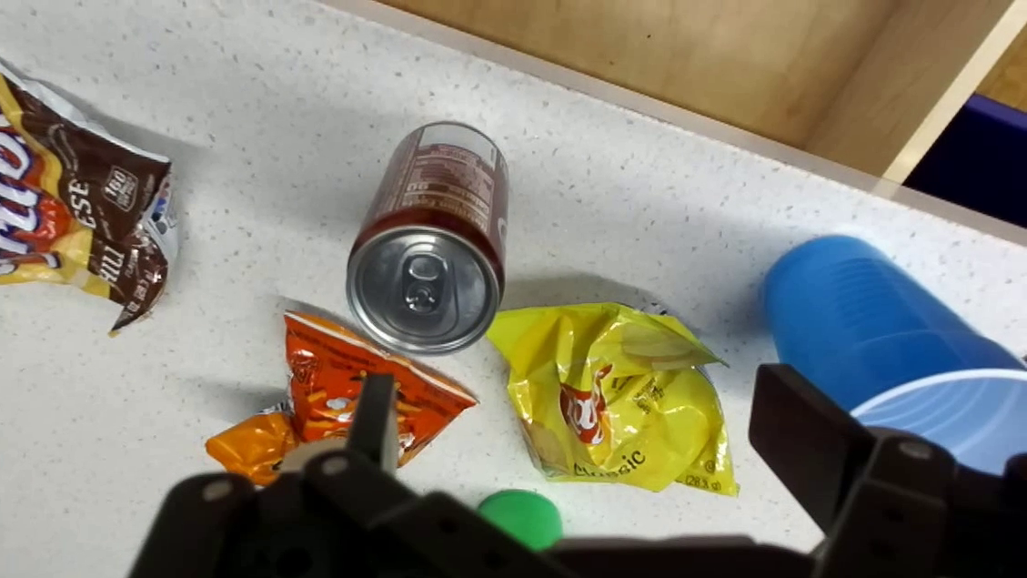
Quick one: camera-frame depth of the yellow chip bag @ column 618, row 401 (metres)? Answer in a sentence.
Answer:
The yellow chip bag @ column 618, row 401 has a depth from the camera of 0.345m.
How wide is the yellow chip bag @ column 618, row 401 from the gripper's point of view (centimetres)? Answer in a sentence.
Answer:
To fit around the yellow chip bag @ column 618, row 401, the fingers should spread 10.9cm.
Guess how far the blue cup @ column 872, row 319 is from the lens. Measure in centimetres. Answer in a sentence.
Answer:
The camera sees the blue cup @ column 872, row 319 at a depth of 25.8cm.
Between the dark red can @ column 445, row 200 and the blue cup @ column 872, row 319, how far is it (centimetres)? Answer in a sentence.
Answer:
The distance of the blue cup @ column 872, row 319 from the dark red can @ column 445, row 200 is about 17.3cm.
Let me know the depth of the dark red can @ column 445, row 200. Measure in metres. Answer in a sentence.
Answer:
Measured from the camera, the dark red can @ column 445, row 200 is 0.230m away.
